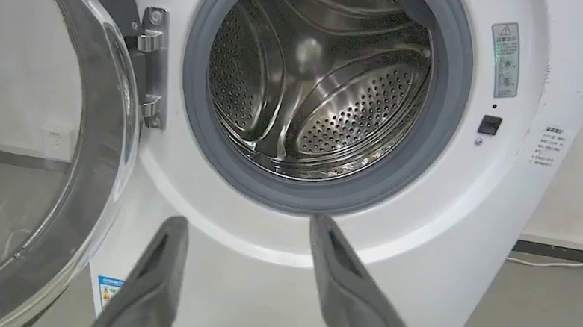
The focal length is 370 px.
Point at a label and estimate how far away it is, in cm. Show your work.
Pixel: (508, 29)
Opposite edges: (505, 23), (507, 96)
Size in the image = √((507 − 505)² + (96 − 23)²) = 73 px
Physical size ≈ 8.0 cm
Depth = focal length × physical size ÷ size in the image = 370 × 8.0 ÷ 73 = 40.5 cm
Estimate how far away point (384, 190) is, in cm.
49.1
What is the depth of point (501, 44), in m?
0.39
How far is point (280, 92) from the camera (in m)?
0.80
